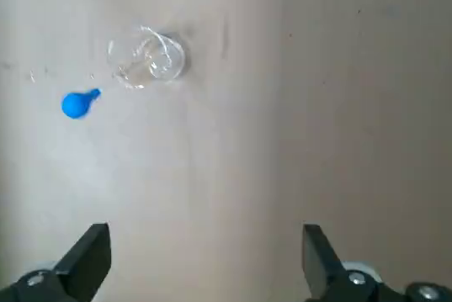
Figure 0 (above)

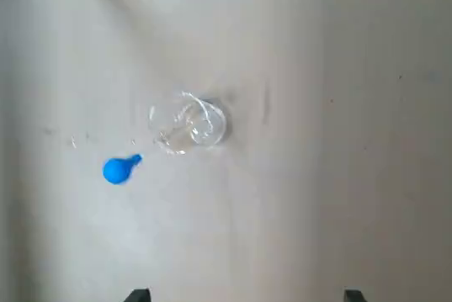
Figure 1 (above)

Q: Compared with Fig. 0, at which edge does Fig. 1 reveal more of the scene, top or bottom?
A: top
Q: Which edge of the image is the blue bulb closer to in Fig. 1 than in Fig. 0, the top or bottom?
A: bottom
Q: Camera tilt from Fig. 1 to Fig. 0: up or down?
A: down
